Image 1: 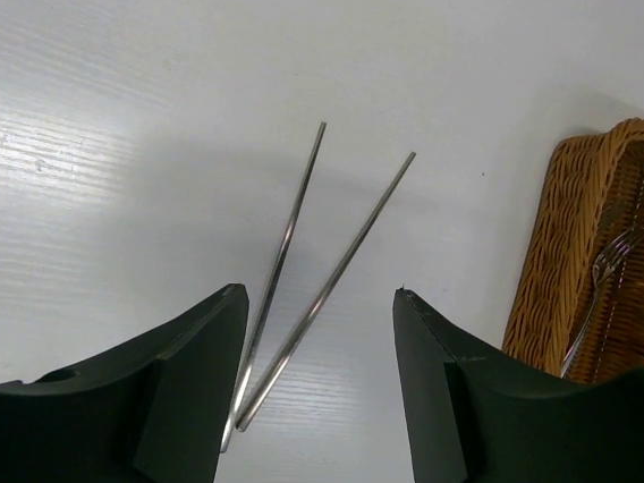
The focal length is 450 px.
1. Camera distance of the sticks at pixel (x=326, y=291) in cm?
31.5 centimeters.
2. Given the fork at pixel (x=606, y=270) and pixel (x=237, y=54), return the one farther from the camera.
The fork at pixel (x=606, y=270).
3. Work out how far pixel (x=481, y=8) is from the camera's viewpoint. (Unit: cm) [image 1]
33.5 centimeters.
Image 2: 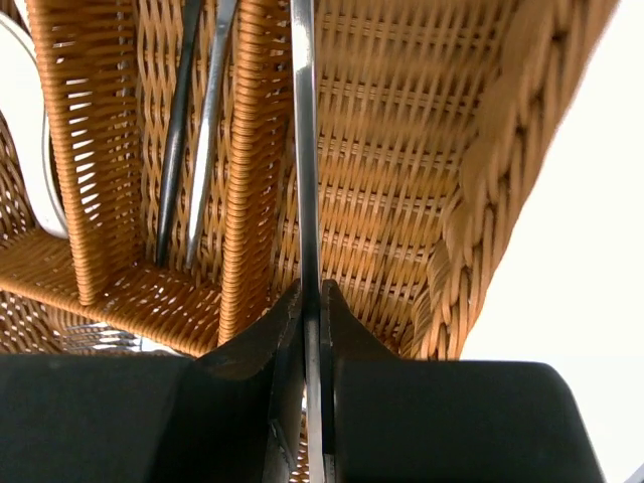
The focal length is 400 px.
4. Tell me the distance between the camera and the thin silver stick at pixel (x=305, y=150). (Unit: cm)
10.9 centimeters.
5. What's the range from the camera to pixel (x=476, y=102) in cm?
17.1 centimeters.
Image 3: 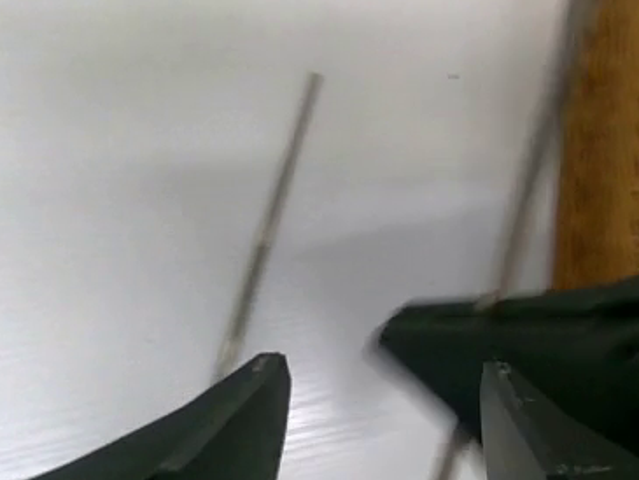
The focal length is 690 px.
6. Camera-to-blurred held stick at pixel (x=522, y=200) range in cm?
35.1 centimeters.
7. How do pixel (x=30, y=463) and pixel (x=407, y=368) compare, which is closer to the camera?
Pixel (x=407, y=368).
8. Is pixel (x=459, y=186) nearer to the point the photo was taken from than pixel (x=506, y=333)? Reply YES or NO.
NO.
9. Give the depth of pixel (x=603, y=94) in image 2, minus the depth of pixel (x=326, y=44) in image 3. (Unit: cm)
-13.4 centimeters.
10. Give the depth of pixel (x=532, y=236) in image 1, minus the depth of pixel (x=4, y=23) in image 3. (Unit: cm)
13.4 centimeters.
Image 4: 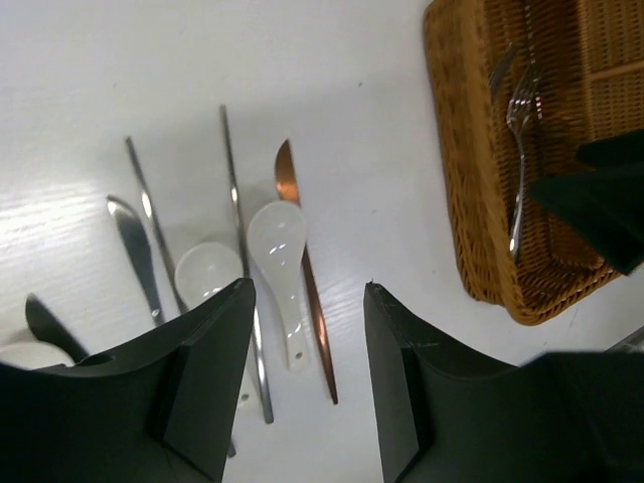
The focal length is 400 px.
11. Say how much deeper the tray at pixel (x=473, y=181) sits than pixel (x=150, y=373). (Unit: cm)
24.7 centimeters.
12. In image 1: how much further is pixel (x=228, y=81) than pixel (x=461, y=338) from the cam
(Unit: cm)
17.8 centimeters.
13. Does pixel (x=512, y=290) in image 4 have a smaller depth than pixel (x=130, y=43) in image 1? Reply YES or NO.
NO.
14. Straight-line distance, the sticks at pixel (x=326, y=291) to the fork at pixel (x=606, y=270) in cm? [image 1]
28.4 centimeters.
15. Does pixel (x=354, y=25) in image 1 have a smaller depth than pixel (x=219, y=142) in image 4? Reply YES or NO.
NO.
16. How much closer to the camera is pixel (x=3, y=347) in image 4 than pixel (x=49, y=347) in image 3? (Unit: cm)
6.2 centimeters.
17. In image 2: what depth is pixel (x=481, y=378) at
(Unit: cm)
3.2 centimeters.
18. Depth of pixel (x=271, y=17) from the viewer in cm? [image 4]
26.5 centimeters.
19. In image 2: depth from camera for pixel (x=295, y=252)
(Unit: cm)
22.7 centimeters.
